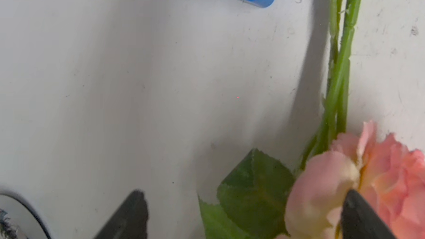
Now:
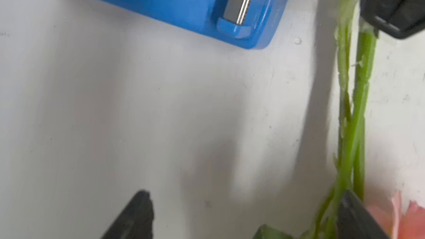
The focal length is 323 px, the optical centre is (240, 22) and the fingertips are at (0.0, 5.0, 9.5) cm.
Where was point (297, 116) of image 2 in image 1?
[295, 67]
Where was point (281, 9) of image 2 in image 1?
out of view
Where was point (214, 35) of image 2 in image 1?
out of view
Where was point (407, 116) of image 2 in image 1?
[393, 68]
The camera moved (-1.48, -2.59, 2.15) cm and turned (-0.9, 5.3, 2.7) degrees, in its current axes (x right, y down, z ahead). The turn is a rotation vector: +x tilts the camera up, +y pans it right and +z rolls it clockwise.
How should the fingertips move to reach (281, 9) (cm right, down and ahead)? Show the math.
In image 1: out of view, so can't triangulate
Depth by eye ≈ 16.7 cm
Right of the camera = (x - centre x) * depth / focal length = (281 - 240) * 16.7 / 323 = 2.1 cm
Down from the camera = (y - centre y) * depth / focal length = (9 - 22) * 16.7 / 323 = -0.7 cm
From the fingertips = (right, down, depth) - fingertips = (2.1, -0.7, 16.7) - (0.0, 5.0, 9.5) = (2.1, -5.7, 7.2) cm
Would closing now pinch that exact spot? no
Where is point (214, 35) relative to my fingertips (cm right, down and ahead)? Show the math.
In image 1: out of view, so can't triangulate
Depth by eye ≈ 15.8 cm
Right of the camera = (x - centre x) * depth / focal length = (214 - 240) * 15.8 / 323 = -1.3 cm
Down from the camera = (y - centre y) * depth / focal length = (35 - 22) * 15.8 / 323 = 0.6 cm
From the fingertips = (right, down, depth) - fingertips = (-1.3, 0.6, 15.8) - (0.0, 5.0, 9.5) = (-1.3, -4.4, 6.3) cm
Would closing now pinch that exact spot? no
